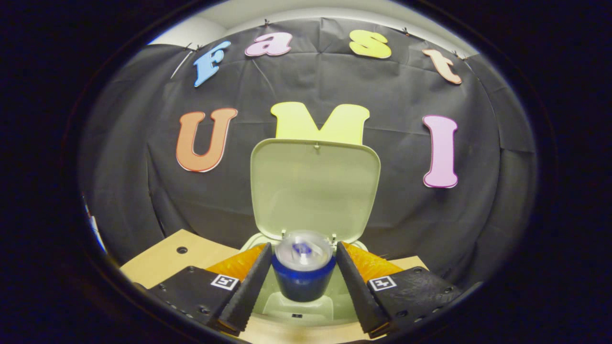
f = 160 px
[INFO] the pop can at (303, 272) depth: 108 mm.
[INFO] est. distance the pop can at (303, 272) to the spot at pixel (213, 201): 560 mm.
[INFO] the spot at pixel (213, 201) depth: 523 mm.
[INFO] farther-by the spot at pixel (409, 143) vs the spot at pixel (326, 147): 228 mm.
